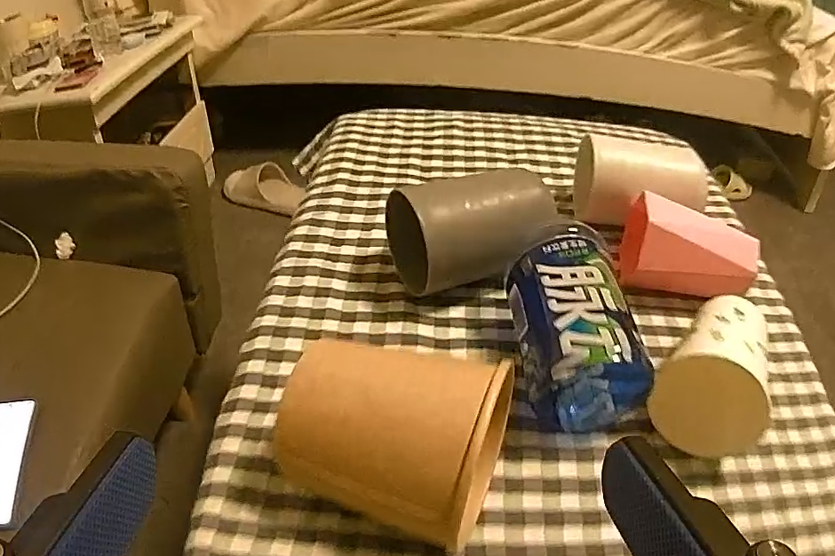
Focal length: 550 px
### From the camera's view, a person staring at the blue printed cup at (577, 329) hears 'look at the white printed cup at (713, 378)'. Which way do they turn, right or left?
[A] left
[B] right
B

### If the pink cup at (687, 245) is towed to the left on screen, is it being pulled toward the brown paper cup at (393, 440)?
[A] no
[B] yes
B

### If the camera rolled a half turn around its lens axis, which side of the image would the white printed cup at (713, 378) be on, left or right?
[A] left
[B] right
A

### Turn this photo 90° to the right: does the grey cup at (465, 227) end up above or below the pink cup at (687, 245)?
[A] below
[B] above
B

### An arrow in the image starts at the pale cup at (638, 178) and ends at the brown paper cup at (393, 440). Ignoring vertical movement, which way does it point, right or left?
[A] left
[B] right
A

